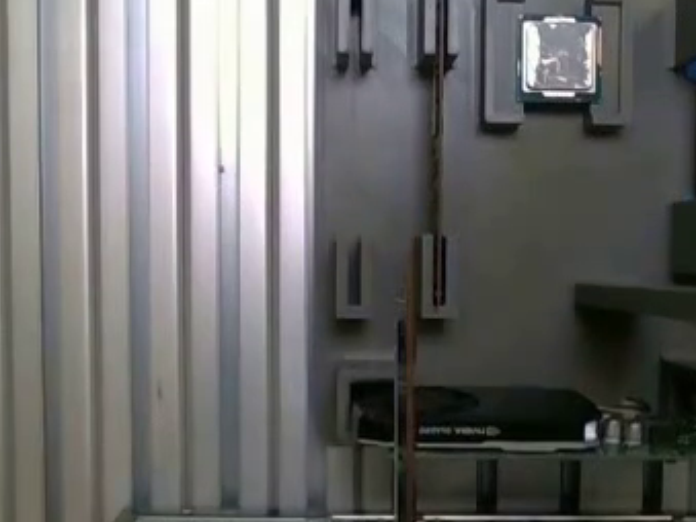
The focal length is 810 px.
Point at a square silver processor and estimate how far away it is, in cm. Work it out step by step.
Pixel: (557, 44)
Endpoints: (559, 17), (559, 101)
Span in pixels = 101 - 17 = 84 px
Actual span ~ 3.5 cm
Depth = focal length * actual span / span in pixels = 810 * 3.5 / 84 = 33.8 cm
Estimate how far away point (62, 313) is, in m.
0.363
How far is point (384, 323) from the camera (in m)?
0.362
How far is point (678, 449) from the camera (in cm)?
29.7
